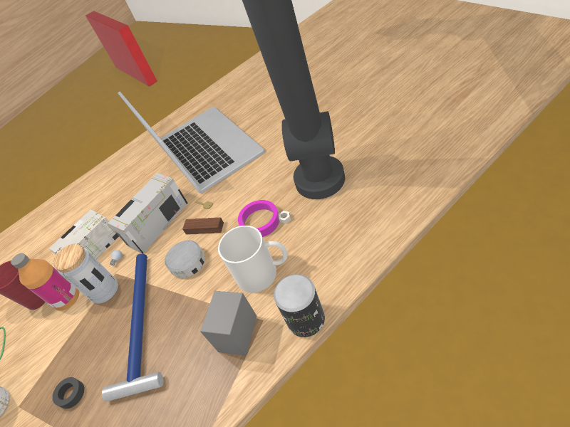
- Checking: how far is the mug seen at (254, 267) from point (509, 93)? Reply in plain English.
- Approximately 31.4 in.
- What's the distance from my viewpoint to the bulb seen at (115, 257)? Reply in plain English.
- 41.0 in.
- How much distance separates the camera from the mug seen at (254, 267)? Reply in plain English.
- Approximately 33.3 in.
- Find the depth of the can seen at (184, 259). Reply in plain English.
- About 37.9 in from the camera.
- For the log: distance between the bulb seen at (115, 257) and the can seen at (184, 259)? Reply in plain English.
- Estimated: 7.8 in.
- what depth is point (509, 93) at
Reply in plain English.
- Point (509, 93) sits about 43.6 in away.
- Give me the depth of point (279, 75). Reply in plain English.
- I'd say 29.7 in.
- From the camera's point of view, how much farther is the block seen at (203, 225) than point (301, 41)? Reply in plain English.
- Looks like 11.9 in.
